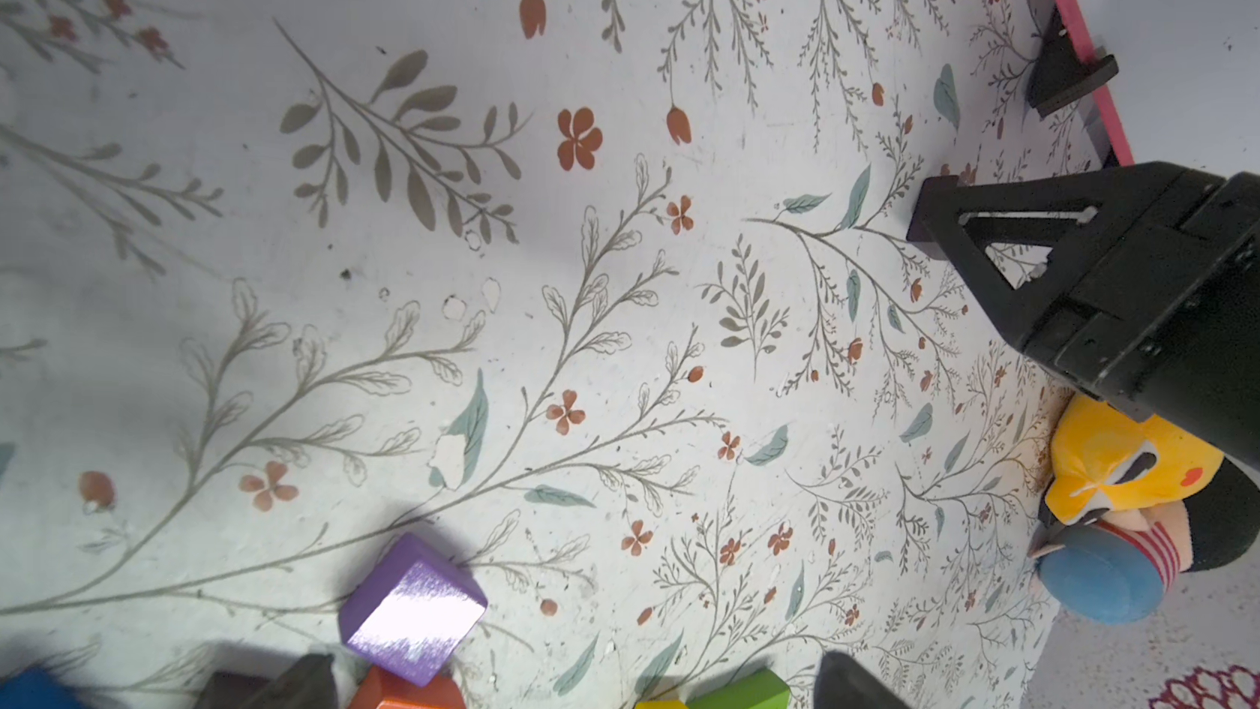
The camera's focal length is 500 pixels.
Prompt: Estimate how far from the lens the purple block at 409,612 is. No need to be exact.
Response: 14 cm.

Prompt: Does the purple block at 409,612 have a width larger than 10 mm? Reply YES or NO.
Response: YES.

